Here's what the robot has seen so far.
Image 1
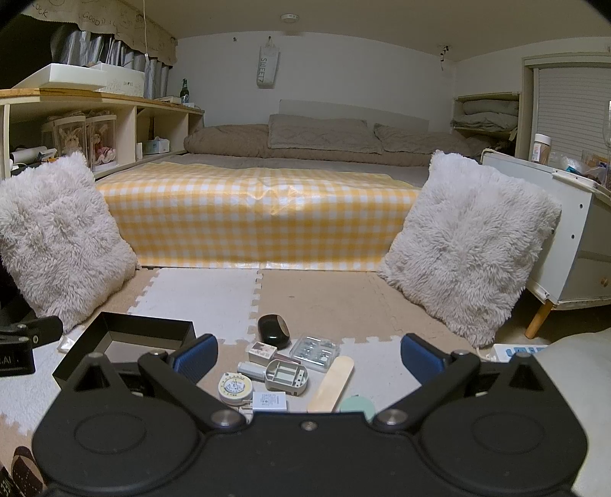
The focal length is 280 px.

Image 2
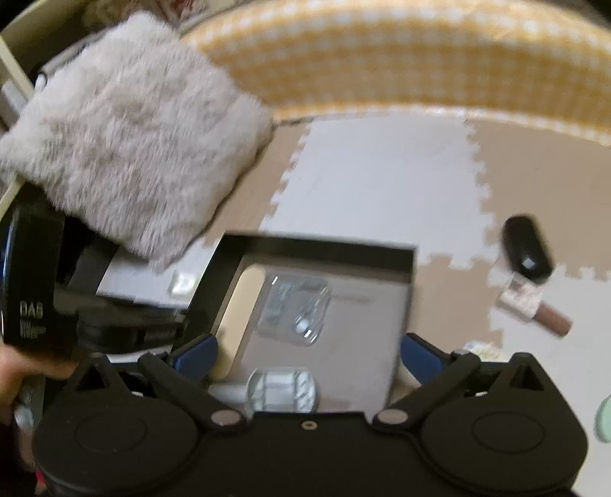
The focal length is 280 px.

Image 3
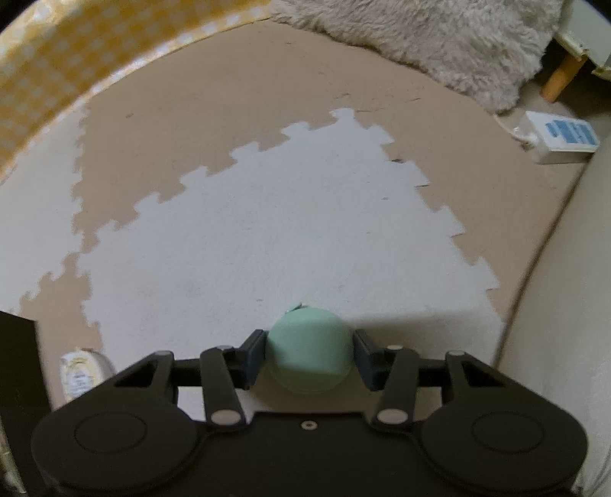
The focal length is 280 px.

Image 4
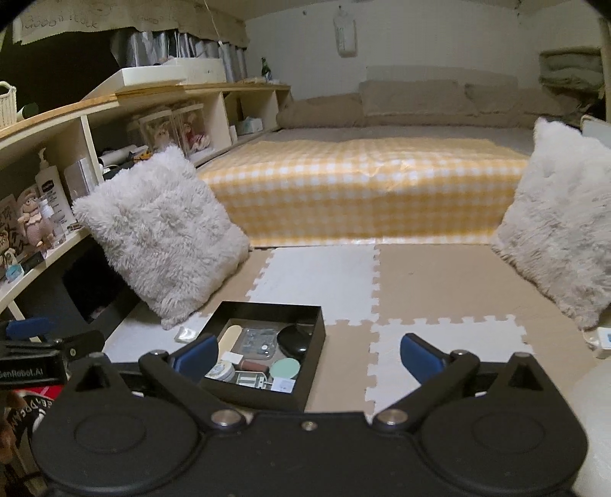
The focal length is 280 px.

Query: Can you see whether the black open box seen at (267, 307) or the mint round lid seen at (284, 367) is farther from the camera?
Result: The black open box, it's more distant.
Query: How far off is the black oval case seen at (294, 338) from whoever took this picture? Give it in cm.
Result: Around 47.6 cm.
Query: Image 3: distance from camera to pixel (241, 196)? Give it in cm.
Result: Maybe 20.5 cm.
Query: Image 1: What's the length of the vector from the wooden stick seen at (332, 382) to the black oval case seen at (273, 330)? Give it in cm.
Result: Roughly 14.2 cm in a straight line.
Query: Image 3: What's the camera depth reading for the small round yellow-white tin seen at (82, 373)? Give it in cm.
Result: 14.7 cm.
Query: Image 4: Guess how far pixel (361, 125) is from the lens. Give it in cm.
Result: 153.2 cm.
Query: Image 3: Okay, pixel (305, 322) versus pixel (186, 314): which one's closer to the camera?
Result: Going with pixel (305, 322).
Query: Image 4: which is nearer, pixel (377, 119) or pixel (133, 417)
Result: Pixel (133, 417) is closer.
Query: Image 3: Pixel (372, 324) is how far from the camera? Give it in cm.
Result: Its depth is about 17.2 cm.
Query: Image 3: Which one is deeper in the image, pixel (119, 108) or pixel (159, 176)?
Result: Pixel (119, 108).
